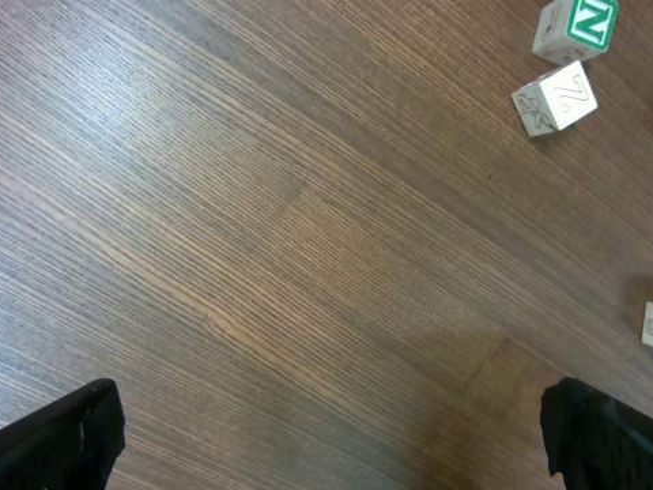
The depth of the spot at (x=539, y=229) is 284 mm.
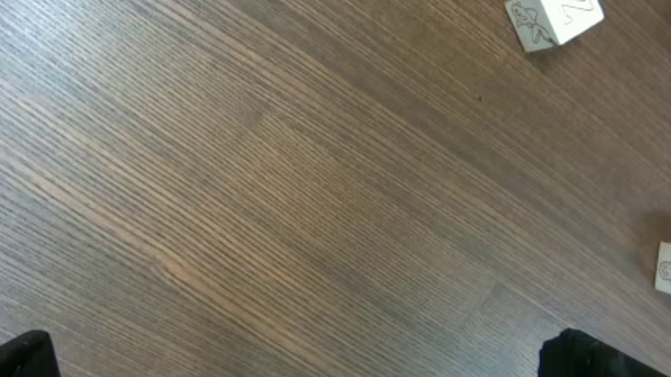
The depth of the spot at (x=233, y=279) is 257 mm.
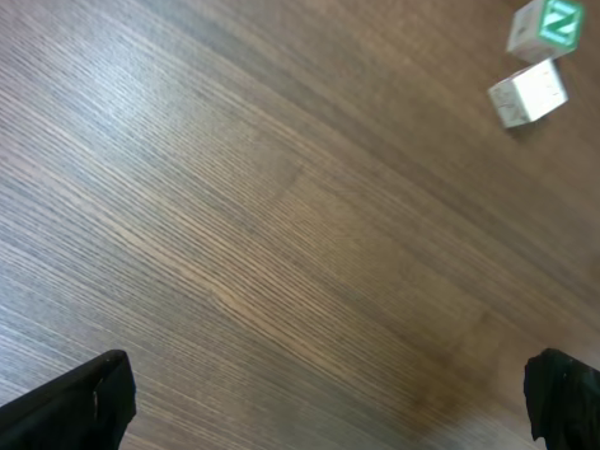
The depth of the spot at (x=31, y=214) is 245 mm.
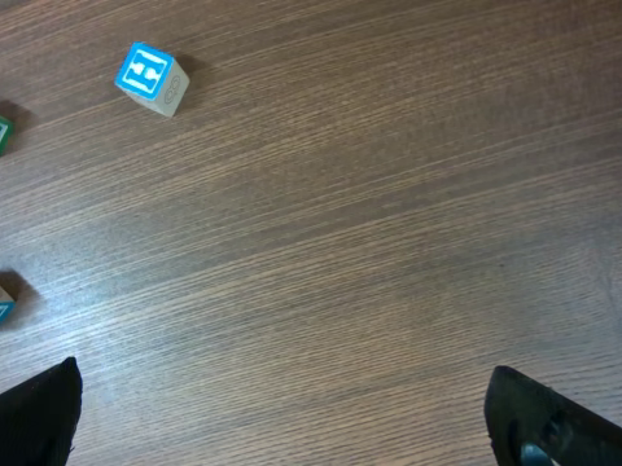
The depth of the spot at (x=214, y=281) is 269 mm.
